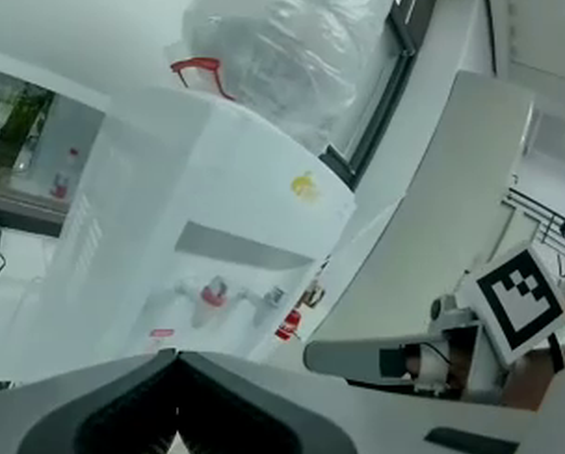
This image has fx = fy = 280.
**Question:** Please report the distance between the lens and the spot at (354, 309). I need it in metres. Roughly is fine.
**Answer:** 1.52 metres

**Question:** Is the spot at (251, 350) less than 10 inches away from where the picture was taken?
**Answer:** nope

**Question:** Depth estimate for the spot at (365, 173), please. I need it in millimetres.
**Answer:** 1645 millimetres

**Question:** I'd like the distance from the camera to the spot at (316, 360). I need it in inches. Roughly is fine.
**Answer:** 9 inches

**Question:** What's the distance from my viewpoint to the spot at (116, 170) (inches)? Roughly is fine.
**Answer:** 11 inches

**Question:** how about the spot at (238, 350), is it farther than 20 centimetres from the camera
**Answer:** yep

